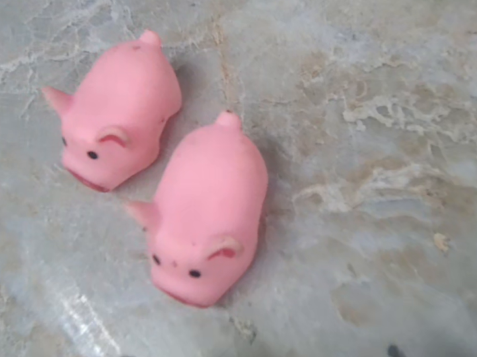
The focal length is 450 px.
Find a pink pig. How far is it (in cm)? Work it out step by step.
Location: (127, 96)
Opposite edges: (64, 146), (177, 80)
Apparent size = √((177 - 64)² + (146 - 80)²) = 131 px
True size ≈ 3.9 cm
Distance = focal length × true size / apparent size = 450 × 3.9 / 131 = 13.4 cm
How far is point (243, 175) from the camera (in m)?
0.121
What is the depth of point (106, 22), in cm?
18.2
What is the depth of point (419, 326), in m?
0.120
